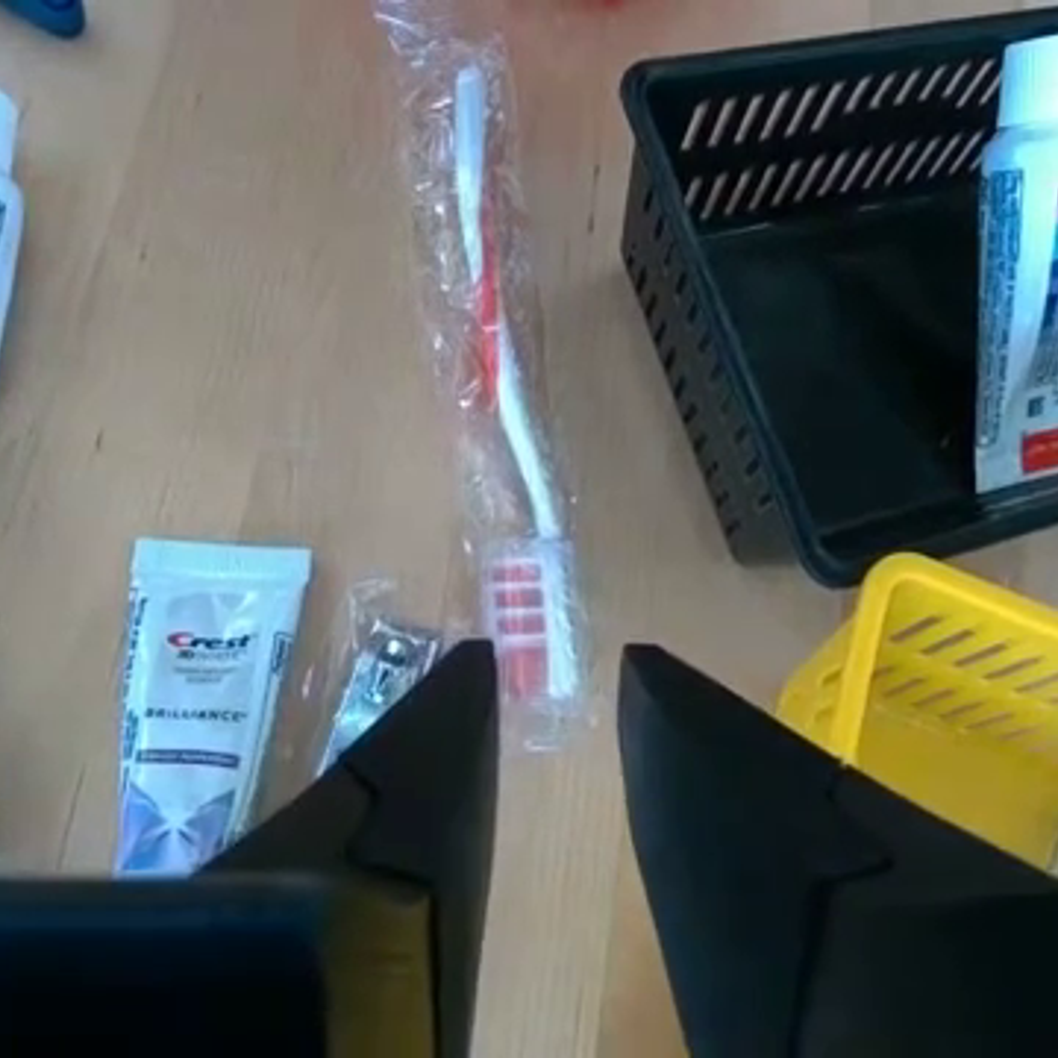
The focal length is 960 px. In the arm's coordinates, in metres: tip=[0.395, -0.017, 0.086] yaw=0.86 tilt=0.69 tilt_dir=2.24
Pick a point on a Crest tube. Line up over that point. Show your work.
Crest tube: at (210, 692)
Where the gripper would land: (456, 755)
Offset right in the picture ~ -0.050 m
Offset up in the picture ~ 0.010 m
Picture right, in the arm's axes = (cos(yaw), sin(yaw)) = (cos(0.86), sin(0.86)) = (0.652, 0.758)
Picture up, in the arm's axes = (-sin(yaw), cos(yaw)) = (-0.758, 0.652)
Move = offset right * picture right + offset up * picture up = -0.050 * (0.652, 0.758) + 0.010 * (-0.758, 0.652) = (-0.040, -0.031) m
New position = tip + move = (0.395, -0.017) + (-0.040, -0.031) = (0.355, -0.048) m
Length of the move = sqrt((-0.040)**2 + (-0.031)**2) = 0.051 m
Already lined up (within 0.02 m)? 0.051 >= 0.02, so no
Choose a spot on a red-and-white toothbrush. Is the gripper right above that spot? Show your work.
Red-and-white toothbrush: at (504, 398)
Where the gripper would land: (456, 755)
Offset right in the picture ~ 0.010 m
Offset up in the picture ~ 0.081 m
Picture right, in the arm's axes = (cos(yaw), sin(yaw)) = (cos(0.86), sin(0.86)) = (0.652, 0.758)
Picture up, in the arm's axes = (-sin(yaw), cos(yaw)) = (-0.758, 0.652)
Move = offset right * picture right + offset up * picture up = 0.010 * (0.652, 0.758) + 0.081 * (-0.758, 0.652) = (-0.055, 0.060) m
New position = tip + move = (0.395, -0.017) + (-0.055, 0.060) = (0.340, 0.043) m
Length of the move = sqrt((-0.055)**2 + 0.060**2) = 0.081 m
Lined up (within 0.02 m)? 0.081 >= 0.02, so no
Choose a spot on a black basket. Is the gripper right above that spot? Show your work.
Black basket: at (806, 327)
Where the gripper would land: (456, 755)
Offset right in the picture ~ 0.090 m
Offset up in the picture ~ 0.107 m
Picture right, in the arm's axes = (cos(yaw), sin(yaw)) = (cos(0.86), sin(0.86)) = (0.652, 0.758)
Picture up, in the arm's axes = (-sin(yaw), cos(yaw)) = (-0.758, 0.652)
Move = offset right * picture right + offset up * picture up = 0.090 * (0.652, 0.758) + 0.107 * (-0.758, 0.652) = (-0.022, 0.138) m
New position = tip + move = (0.395, -0.017) + (-0.022, 0.138) = (0.373, 0.121) m
Length of the move = sqrt((-0.022)**2 + 0.138**2) = 0.140 m
Lined up (within 0.02 m)? 0.140 >= 0.02, so no
